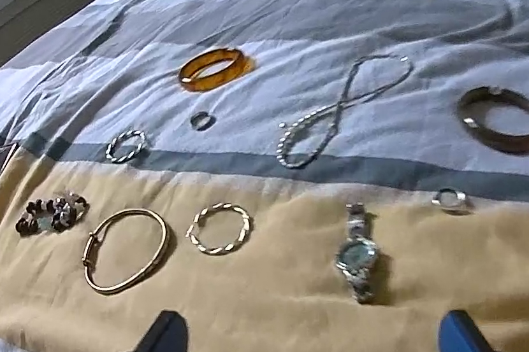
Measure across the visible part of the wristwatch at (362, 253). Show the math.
True size ≈ 2.2 cm
Endpoints: (339, 250), (378, 256)
Apparent size = √((378 − 339)² + (256 − 250)²) = 39 px
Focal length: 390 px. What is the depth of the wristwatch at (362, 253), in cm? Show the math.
Distance from the camera = focal length × true size / apparent size = 390 × 2.2 / 39 = 22.0 cm
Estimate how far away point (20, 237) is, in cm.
27.7
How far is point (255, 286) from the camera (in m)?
0.21
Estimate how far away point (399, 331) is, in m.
0.18
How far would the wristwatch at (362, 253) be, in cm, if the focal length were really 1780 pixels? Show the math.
Distance from the camera = focal length × true size / apparent size = 1780 × 2.2 / 39 = 100.4 cm
